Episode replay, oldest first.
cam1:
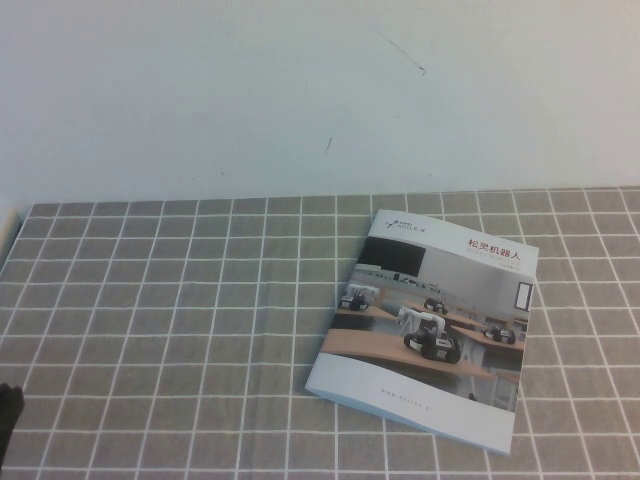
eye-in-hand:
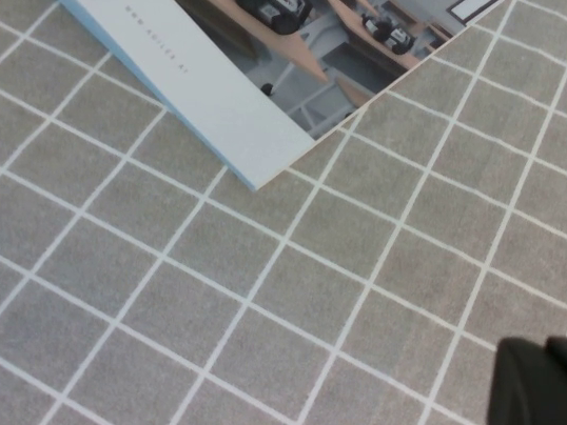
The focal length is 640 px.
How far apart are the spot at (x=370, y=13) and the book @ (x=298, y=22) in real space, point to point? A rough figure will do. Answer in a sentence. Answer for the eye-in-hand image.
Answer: It comes to 48 mm.
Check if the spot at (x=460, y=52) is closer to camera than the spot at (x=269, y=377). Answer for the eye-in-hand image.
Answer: no
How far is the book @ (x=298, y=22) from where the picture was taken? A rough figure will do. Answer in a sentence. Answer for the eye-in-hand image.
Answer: I'd say 395 mm.
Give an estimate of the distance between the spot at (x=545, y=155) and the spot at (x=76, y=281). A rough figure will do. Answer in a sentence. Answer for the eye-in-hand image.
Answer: I get 267 mm.
